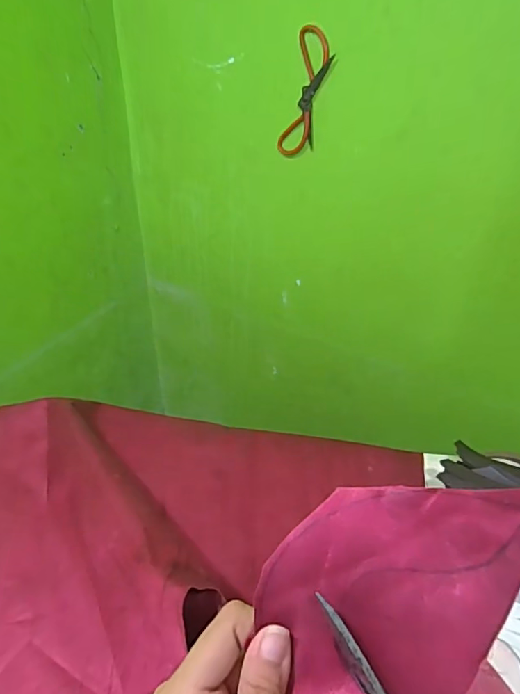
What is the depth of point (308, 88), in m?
0.941
